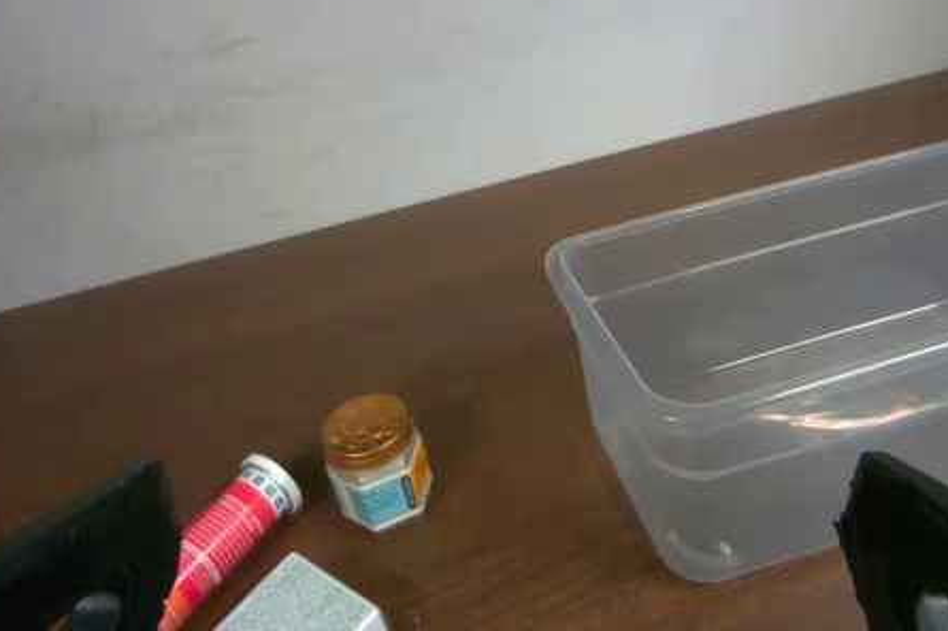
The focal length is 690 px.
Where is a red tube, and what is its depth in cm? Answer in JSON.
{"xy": [263, 495], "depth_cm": 30.8}
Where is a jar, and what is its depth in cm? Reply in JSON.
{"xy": [371, 438], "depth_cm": 29.6}
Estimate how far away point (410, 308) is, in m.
0.48
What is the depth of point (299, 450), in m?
0.37
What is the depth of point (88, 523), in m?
0.08
